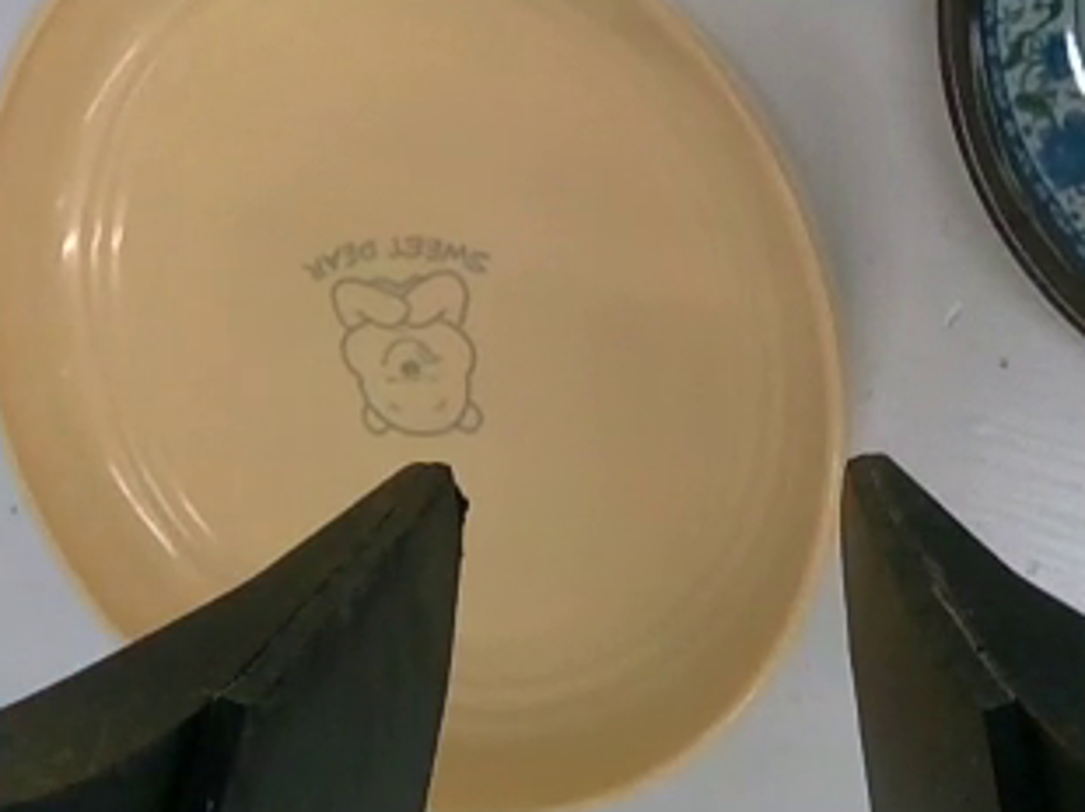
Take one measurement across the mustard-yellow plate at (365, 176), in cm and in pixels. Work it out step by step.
Real size ≈ 19.1 cm
Edges: (5, 86), (823, 553)
Apparent size = √((823 − 5)² + (553 − 86)²) = 942 px
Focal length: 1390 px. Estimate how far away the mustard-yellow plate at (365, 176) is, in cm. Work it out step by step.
Depth = focal length × real size / apparent size = 1390 × 19.1 / 942 = 28.2 cm
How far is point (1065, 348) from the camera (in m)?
0.26
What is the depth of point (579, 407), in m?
0.29
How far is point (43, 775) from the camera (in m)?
0.07
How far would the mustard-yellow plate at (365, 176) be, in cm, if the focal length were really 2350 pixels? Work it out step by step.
Depth = focal length × real size / apparent size = 2350 × 19.1 / 942 = 47.6 cm
